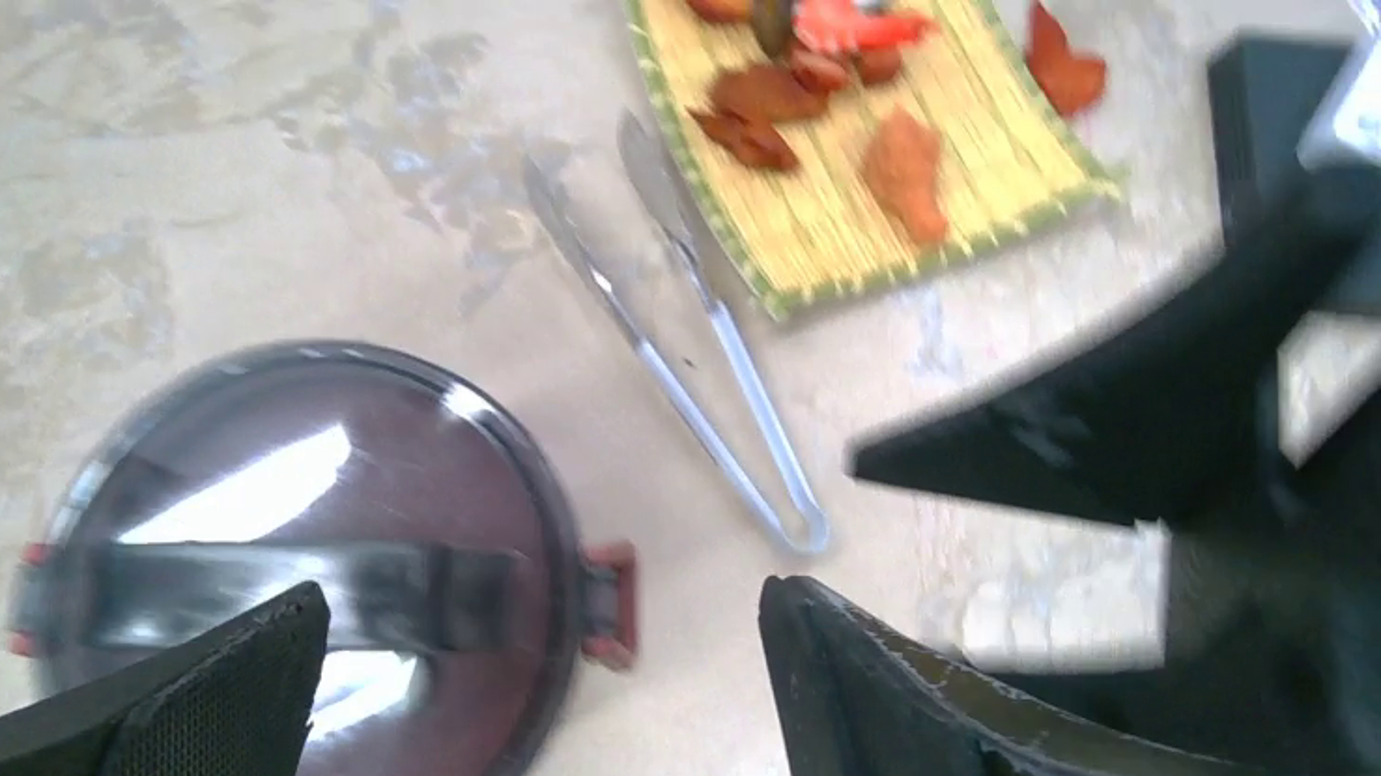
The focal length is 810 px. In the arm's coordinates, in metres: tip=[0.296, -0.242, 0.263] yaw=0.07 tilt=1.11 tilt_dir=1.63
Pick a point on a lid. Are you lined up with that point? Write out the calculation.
Lid: at (327, 466)
Going straight down, the gripper lands at: (560, 613)
Offset right in the image ≈ -0.062 m
Offset up in the image ≈ 0.037 m
Image right, in the arm's axes = (cos(yaw), sin(yaw)) = (cos(0.07), sin(0.07)) = (0.998, 0.070)
Image up, in the arm's axes = (-sin(yaw), cos(yaw)) = (-0.070, 0.998)
Move = offset right · image right + offset up · image up = -0.062 · (0.998, 0.070) + 0.037 · (-0.070, 0.998) = (-0.064, 0.033) m
Target = tip + move = (0.296, -0.242) + (-0.064, 0.033) = (0.232, -0.209) m
Length of the move = √((-0.064)² + 0.033²) = 0.072 m
Lined up (within 0.02 m)? 0.072 ≥ 0.02, so no
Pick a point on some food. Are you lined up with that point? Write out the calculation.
Food: at (899, 167)
Going straight down, the gripper lands at: (560, 613)
Offset right in the image ≈ 0.168 m
Offset up in the image ≈ 0.237 m
Image right, in the arm's axes = (cos(yaw), sin(yaw)) = (cos(0.07), sin(0.07)) = (0.998, 0.070)
Image up, in the arm's axes = (-sin(yaw), cos(yaw)) = (-0.070, 0.998)
Move = offset right · image right + offset up · image up = 0.168 · (0.998, 0.070) + 0.237 · (-0.070, 0.998) = (0.151, 0.248) m
Target = tip + move = (0.296, -0.242) + (0.151, 0.248) = (0.447, 0.006) m
Length of the move = √(0.151² + 0.248²) = 0.290 m
Lined up (within 0.02 m)? 0.290 ≥ 0.02, so no
